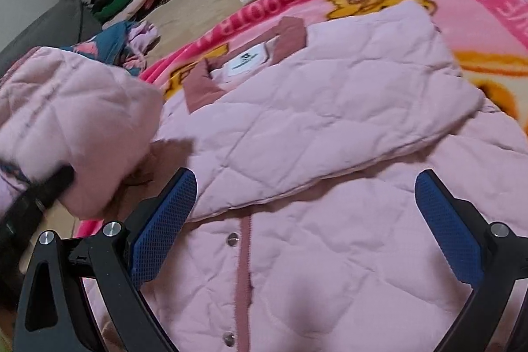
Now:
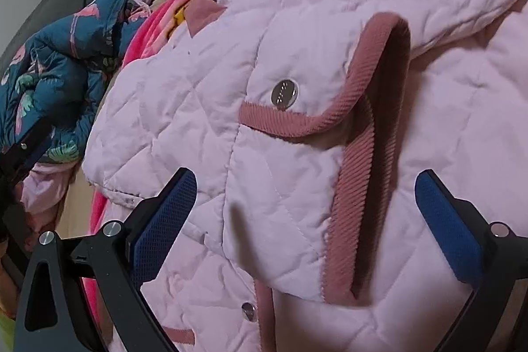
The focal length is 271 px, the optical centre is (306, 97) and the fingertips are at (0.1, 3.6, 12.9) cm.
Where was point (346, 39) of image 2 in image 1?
[317, 151]
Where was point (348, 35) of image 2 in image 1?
[319, 148]
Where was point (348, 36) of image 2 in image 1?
[319, 149]
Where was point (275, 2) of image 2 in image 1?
[266, 102]
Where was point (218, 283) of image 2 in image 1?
[205, 317]
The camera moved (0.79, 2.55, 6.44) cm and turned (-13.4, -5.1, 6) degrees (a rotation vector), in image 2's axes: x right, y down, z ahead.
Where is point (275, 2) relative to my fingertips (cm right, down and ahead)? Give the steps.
Same point in image 1: (266, 102)
Lens distortion: too large to triangulate
Depth ≈ 22.9 cm
Right of the camera ≈ -2.8 cm
Down from the camera ≈ -8.4 cm
Offset = (right, down, depth) − fingertips = (-2.8, -8.4, 22.9) − (0.1, 3.6, 12.9) = (-2.9, -12.0, 10.0) cm
Between the fingers? no
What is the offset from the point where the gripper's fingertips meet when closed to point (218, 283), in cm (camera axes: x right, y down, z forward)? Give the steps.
Same point in image 1: (205, 317)
Lens distortion: too large to triangulate
Depth ≈ 14.6 cm
Right of the camera ≈ -6.0 cm
Down from the camera ≈ 12.7 cm
Offset = (right, down, depth) − fingertips = (-6.0, 12.7, 14.6) − (0.1, 3.6, 12.9) = (-6.1, 9.1, 1.7) cm
Between the fingers? no
